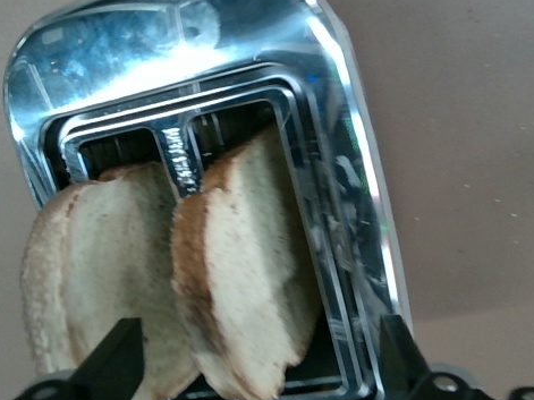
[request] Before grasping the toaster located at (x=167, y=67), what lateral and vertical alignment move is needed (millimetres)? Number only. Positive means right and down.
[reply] [-37, -98]
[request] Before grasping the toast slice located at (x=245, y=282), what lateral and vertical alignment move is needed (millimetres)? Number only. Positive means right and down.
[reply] [-7, -16]
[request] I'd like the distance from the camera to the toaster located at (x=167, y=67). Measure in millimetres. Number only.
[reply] 167
